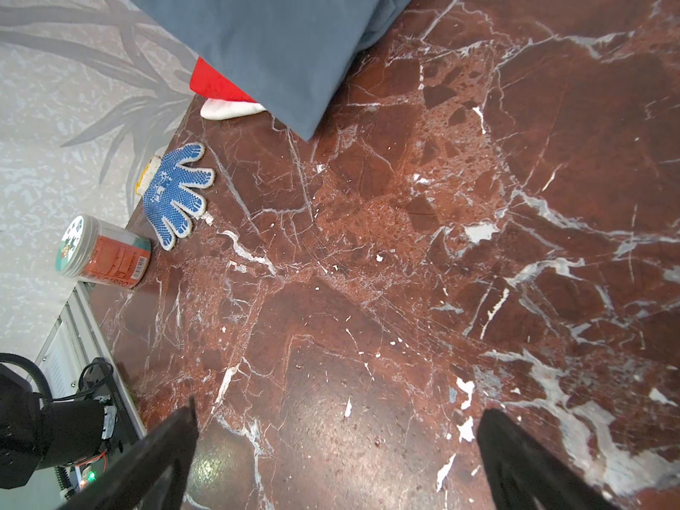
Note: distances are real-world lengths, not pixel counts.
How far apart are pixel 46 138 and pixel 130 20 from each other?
0.233 meters

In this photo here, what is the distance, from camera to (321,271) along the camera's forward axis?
270mm

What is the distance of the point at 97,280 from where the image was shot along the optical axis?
1.300 feet

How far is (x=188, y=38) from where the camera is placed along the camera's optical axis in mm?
255

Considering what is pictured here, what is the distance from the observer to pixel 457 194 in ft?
0.741

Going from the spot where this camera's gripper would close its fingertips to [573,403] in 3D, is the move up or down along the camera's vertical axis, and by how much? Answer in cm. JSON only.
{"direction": "down", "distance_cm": 2.5}

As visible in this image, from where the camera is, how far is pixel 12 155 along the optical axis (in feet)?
1.439

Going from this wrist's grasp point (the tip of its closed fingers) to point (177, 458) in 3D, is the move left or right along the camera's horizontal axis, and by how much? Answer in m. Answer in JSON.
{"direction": "left", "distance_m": 0.043}

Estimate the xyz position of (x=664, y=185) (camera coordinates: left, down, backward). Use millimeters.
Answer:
(-185, -37, -168)

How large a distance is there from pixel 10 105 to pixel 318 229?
526mm

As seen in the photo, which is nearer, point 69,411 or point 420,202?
point 420,202

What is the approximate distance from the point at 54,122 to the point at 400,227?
23.21 inches

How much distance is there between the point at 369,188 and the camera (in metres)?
0.269

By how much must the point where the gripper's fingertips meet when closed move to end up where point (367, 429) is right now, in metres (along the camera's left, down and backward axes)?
(-0.023, 0.069, -0.115)

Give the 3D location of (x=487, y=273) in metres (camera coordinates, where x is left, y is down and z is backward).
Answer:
(-0.102, 0.012, -0.200)

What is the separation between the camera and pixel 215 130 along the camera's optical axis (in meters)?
0.448

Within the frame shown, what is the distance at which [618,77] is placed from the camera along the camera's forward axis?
195 millimetres

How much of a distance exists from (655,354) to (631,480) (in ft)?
0.195

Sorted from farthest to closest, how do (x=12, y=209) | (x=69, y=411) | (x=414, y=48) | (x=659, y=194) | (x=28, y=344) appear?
(x=28, y=344) → (x=12, y=209) → (x=69, y=411) → (x=414, y=48) → (x=659, y=194)

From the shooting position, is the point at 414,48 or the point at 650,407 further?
the point at 414,48

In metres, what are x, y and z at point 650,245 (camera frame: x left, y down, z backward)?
(-0.173, -0.005, -0.164)

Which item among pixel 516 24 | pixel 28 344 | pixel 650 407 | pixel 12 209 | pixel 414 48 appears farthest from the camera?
pixel 28 344

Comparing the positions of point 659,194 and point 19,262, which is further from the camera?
point 19,262

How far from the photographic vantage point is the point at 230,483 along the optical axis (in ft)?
0.830

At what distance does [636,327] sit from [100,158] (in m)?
0.725

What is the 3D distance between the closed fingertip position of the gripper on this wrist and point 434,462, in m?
0.132

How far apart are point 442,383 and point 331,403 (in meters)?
0.088
